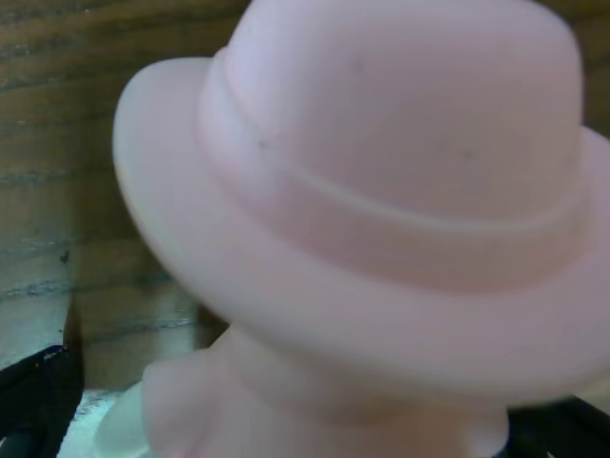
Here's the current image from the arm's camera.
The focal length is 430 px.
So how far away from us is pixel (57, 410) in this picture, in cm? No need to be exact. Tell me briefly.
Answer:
Looking through the camera, pixel (57, 410) is about 9 cm away.
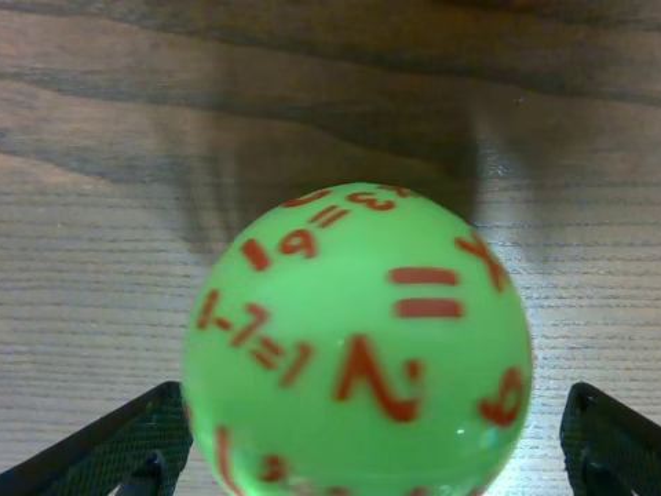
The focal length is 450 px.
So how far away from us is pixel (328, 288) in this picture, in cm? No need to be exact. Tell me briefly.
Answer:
Looking through the camera, pixel (328, 288) is about 7 cm away.
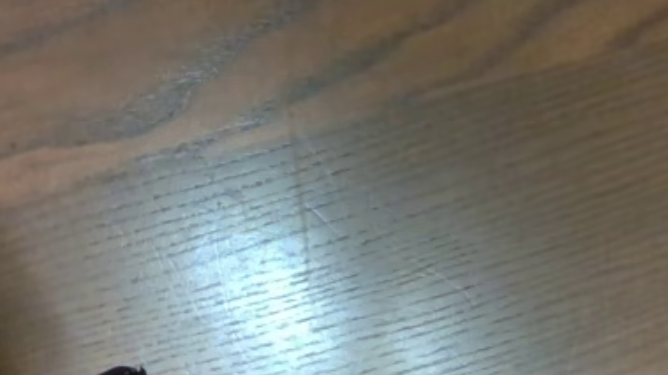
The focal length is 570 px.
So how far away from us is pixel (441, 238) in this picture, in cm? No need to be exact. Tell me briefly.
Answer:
Looking through the camera, pixel (441, 238) is about 21 cm away.
